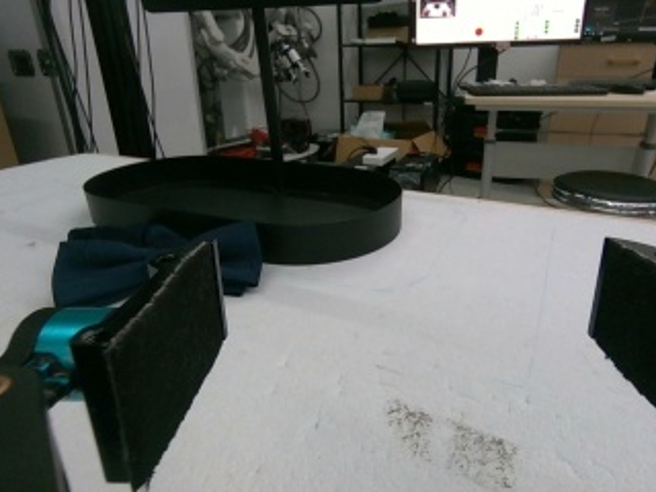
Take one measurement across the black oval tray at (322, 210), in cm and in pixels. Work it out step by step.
True size ≈ 25.5 cm
Edges: (88, 198), (400, 221)
Apparent size = √((400 − 88)² + (221 − 198)²) = 313 px
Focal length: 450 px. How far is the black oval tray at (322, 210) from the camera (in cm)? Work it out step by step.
Depth = focal length × true size ÷ apparent size = 450 × 25.5 ÷ 313 = 36.7 cm
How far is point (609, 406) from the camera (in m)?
0.179
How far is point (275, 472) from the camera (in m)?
0.153
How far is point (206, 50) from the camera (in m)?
2.619
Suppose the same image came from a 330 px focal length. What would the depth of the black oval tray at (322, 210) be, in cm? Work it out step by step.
Depth = focal length × true size ÷ apparent size = 330 × 25.5 ÷ 313 = 26.9 cm
